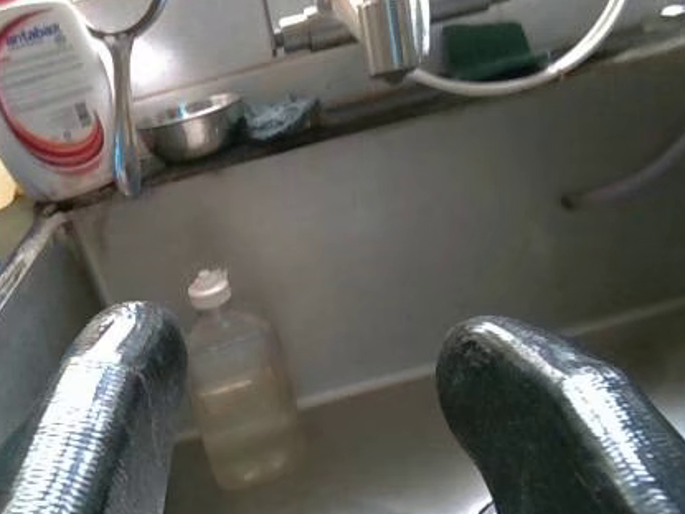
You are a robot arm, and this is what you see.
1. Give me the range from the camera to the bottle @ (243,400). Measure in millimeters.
503mm.
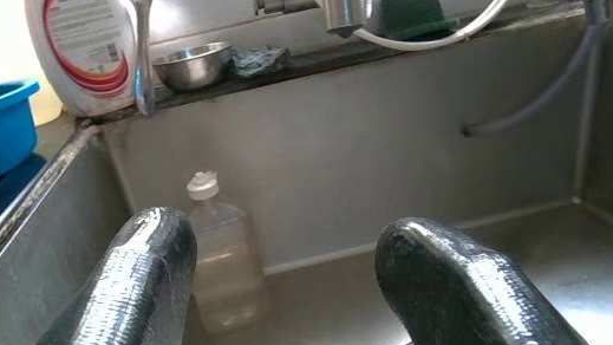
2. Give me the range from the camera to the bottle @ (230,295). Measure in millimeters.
505mm.
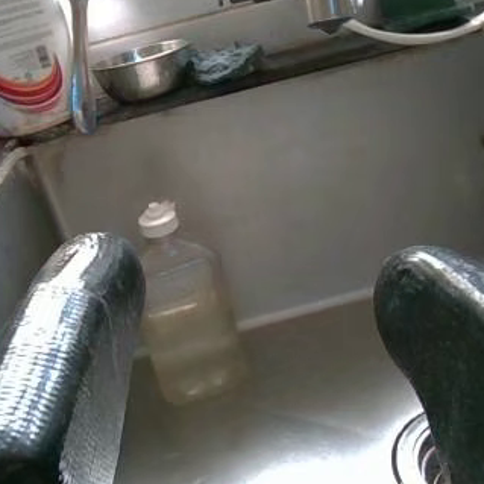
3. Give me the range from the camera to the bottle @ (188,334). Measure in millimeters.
505mm.
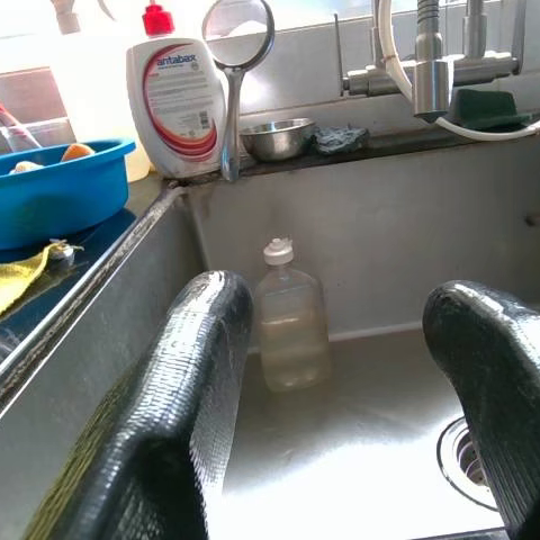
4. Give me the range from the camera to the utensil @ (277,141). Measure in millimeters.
475mm.
